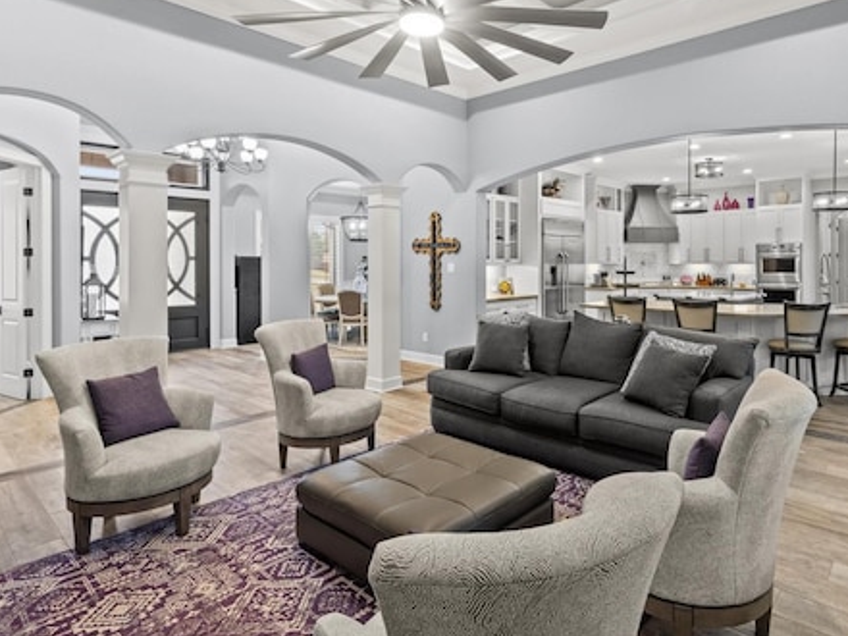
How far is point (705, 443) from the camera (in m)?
2.166
